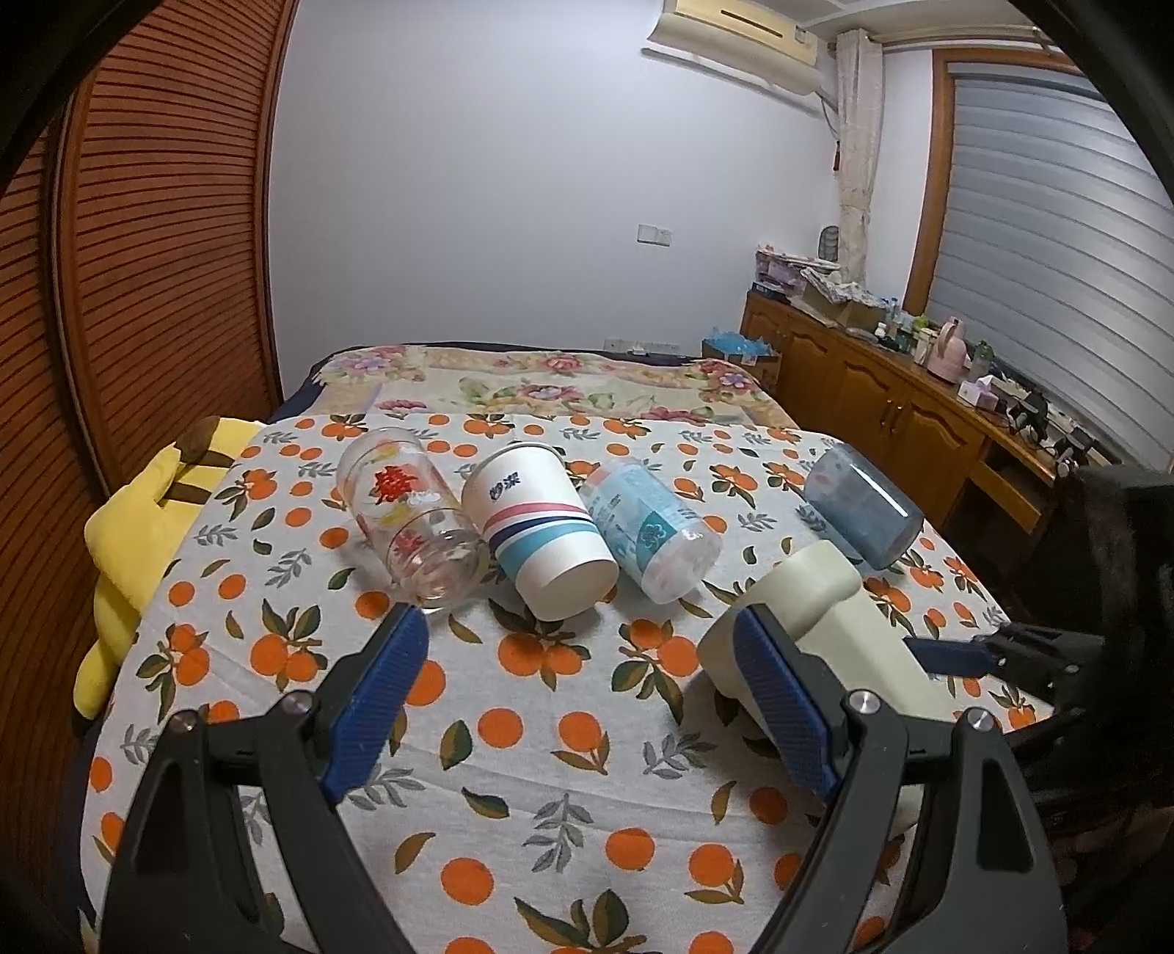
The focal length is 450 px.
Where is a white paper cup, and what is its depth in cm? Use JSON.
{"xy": [519, 498], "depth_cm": 23.8}
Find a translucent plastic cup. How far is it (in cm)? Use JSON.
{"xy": [401, 501], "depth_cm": 22.4}
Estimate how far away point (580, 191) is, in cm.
176.3
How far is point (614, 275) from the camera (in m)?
2.040
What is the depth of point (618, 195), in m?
1.802
